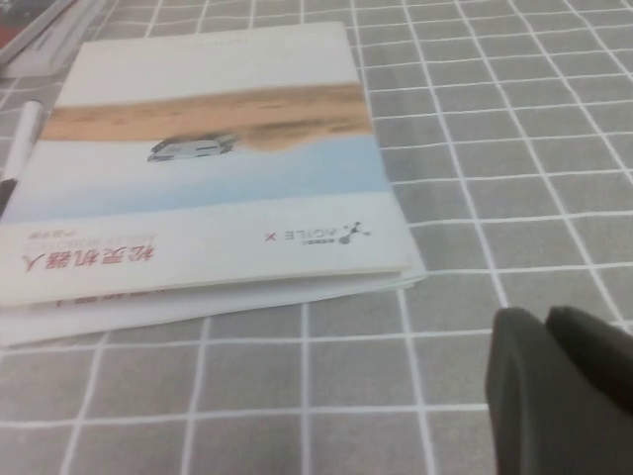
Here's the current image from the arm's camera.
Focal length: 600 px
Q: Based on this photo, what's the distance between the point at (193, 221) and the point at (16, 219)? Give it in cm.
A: 9.8
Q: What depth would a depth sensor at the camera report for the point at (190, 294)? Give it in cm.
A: 29.7
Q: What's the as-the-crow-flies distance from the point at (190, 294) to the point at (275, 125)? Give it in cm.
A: 13.7
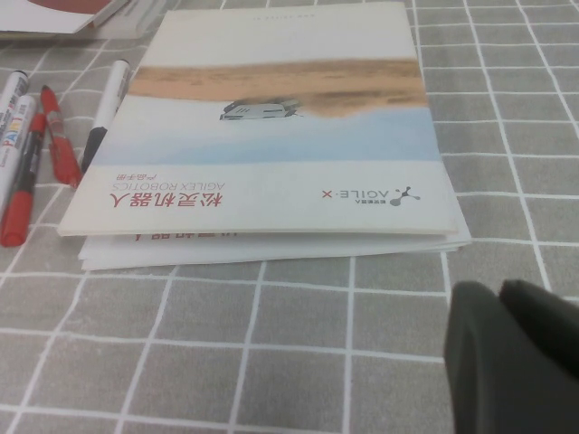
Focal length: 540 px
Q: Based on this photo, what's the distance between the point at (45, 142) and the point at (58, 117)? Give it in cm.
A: 2.5
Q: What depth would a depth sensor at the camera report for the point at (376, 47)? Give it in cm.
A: 42.4
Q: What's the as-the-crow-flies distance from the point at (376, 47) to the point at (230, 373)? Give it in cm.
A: 28.5
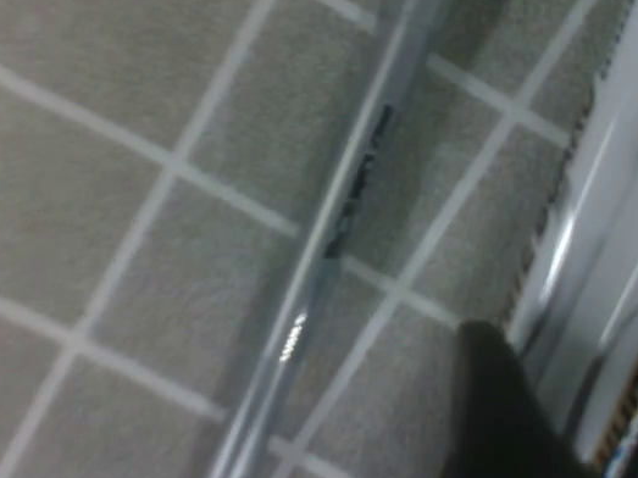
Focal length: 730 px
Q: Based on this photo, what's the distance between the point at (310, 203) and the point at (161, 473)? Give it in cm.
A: 6.6
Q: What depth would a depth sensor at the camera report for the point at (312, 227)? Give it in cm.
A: 14.3
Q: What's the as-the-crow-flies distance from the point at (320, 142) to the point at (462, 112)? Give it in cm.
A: 2.7
